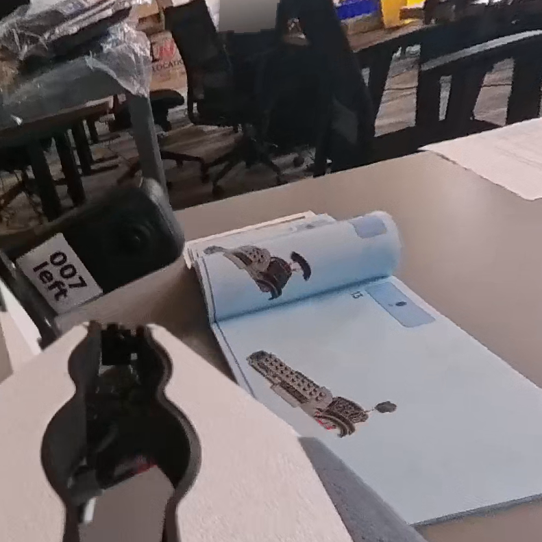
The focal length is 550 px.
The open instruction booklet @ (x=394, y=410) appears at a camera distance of 0.283 m.
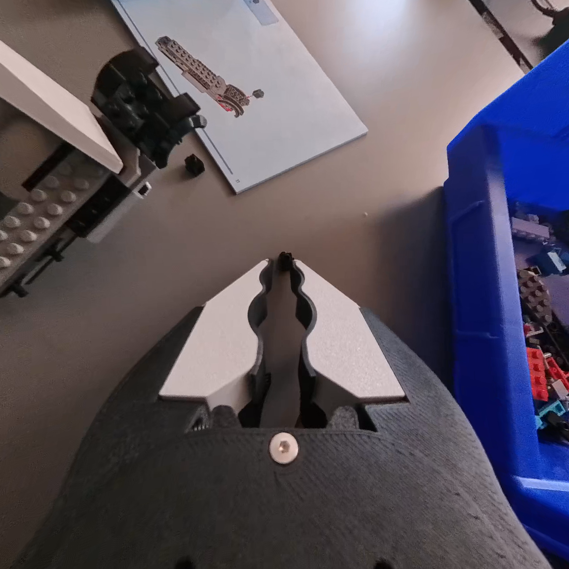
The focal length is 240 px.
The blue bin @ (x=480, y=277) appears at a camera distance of 0.131 m.
